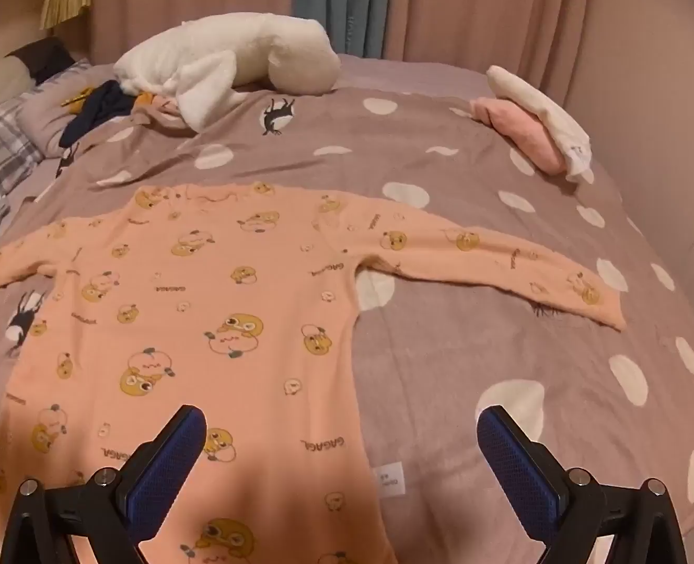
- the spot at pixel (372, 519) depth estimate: 15.0 centimeters
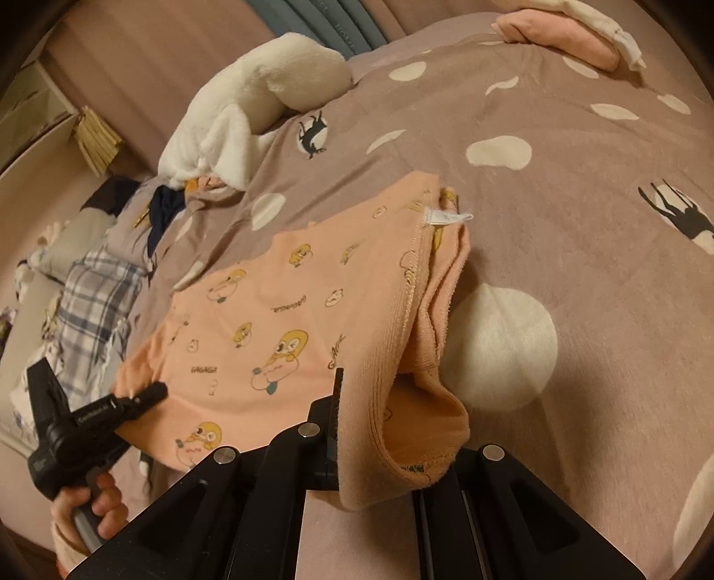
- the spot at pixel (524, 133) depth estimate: 19.2 centimeters
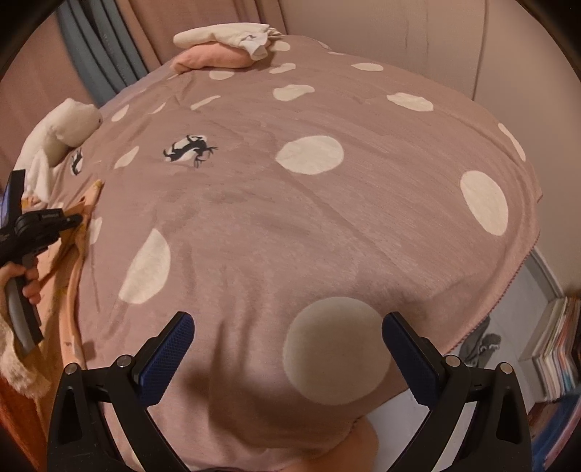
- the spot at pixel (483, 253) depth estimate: 13.0 centimeters
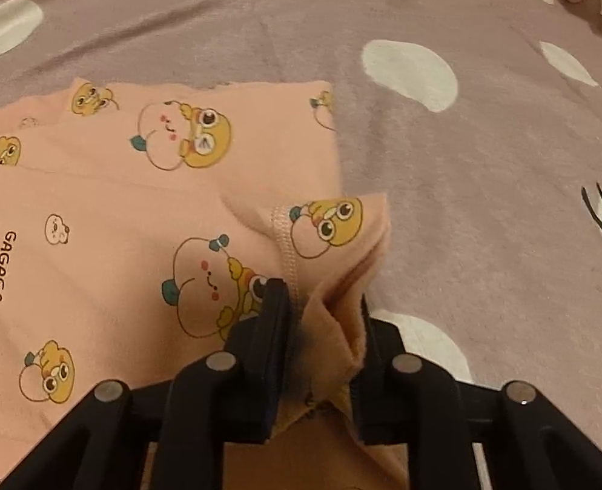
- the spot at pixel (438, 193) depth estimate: 16.7 centimeters
